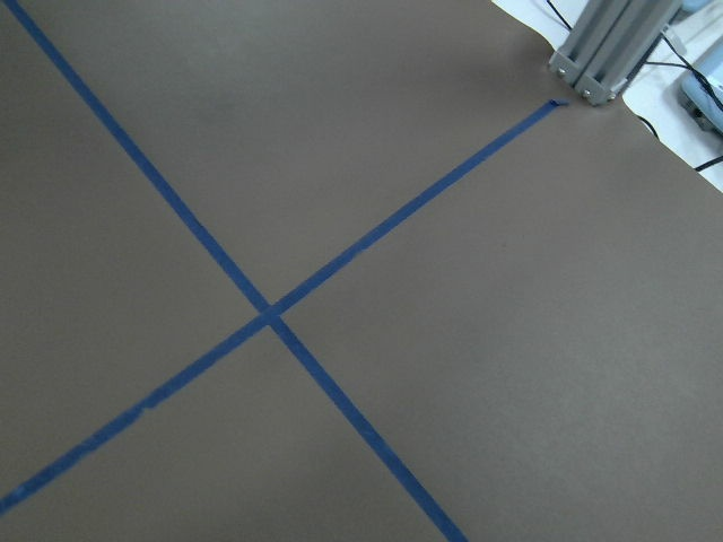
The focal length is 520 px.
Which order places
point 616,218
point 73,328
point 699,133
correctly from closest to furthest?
point 73,328, point 616,218, point 699,133

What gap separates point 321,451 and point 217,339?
0.346 ft

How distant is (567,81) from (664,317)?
0.245 meters

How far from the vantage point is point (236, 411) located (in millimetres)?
348

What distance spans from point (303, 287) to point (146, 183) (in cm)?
15.2

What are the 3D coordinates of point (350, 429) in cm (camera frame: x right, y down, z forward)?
(-0.8, 10.8, 35.3)

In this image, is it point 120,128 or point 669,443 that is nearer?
point 669,443

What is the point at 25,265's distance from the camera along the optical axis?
37.3 centimetres

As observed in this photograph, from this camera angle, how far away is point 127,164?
419 millimetres

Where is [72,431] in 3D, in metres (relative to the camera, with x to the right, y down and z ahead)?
(-0.184, 0.103, 0.331)

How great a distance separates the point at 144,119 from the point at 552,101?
0.376m

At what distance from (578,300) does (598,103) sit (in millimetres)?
210

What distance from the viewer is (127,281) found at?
37.7 cm

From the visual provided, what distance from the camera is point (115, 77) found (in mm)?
455

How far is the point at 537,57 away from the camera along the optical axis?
1.742ft

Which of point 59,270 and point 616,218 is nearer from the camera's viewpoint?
point 59,270

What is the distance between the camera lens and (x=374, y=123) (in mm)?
469

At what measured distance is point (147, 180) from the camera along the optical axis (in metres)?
0.415

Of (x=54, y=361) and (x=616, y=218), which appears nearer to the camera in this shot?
(x=54, y=361)

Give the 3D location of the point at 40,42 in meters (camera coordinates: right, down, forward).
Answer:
(-0.286, -0.202, 0.461)

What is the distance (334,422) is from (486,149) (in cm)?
27.6

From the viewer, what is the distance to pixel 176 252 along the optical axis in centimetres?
39.2

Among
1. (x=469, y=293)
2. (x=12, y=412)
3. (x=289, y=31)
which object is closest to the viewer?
(x=12, y=412)
